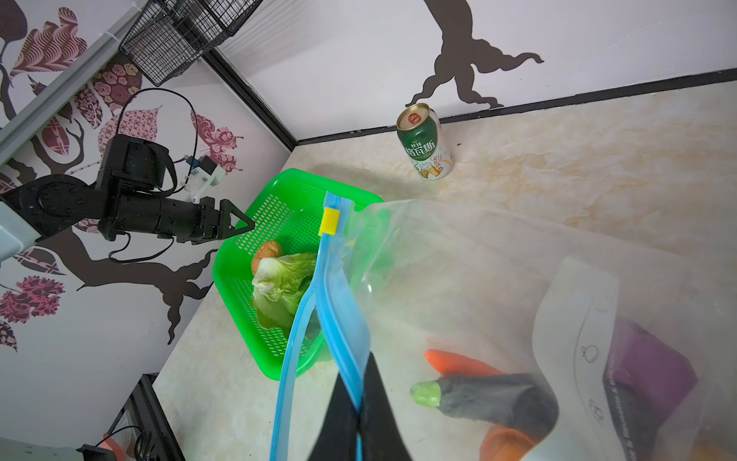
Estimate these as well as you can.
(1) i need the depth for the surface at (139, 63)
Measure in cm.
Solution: 57.9 centimetres
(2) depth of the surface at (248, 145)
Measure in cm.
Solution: 80.2 centimetres
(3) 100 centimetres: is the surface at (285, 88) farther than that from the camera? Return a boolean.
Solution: false
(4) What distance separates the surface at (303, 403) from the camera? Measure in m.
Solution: 0.380 metres
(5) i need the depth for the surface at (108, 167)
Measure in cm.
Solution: 35.4 centimetres
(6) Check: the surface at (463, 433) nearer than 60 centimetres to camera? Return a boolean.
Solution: true
